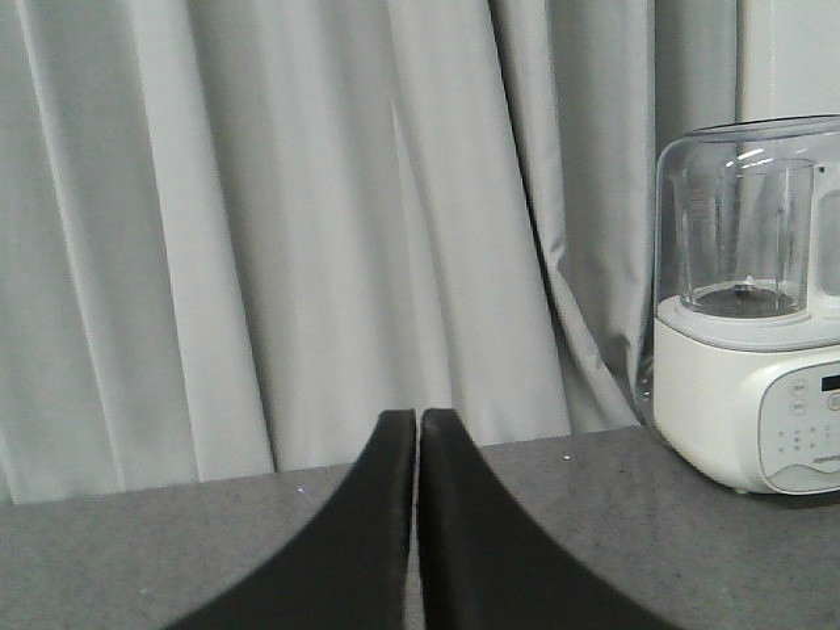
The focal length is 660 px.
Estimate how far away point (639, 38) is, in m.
0.740
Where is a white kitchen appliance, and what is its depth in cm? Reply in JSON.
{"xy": [763, 381], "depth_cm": 60.1}
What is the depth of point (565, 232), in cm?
76.7
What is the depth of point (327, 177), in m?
0.754
